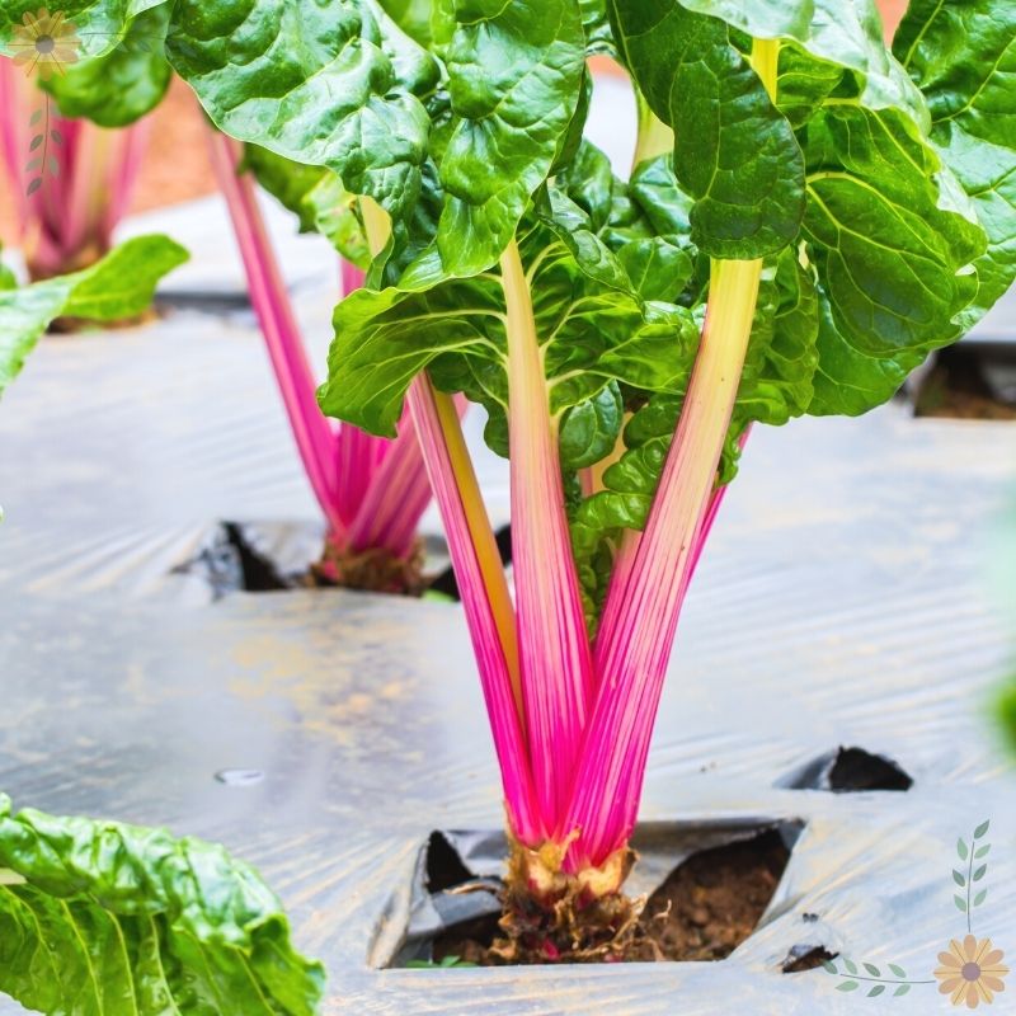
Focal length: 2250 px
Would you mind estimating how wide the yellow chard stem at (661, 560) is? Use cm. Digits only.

2.0

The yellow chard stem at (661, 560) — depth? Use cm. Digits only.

69.5

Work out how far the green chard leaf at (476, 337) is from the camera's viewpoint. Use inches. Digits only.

27.5

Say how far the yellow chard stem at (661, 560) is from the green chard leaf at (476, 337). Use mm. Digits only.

90

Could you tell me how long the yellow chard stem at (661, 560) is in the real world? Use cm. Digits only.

26.2

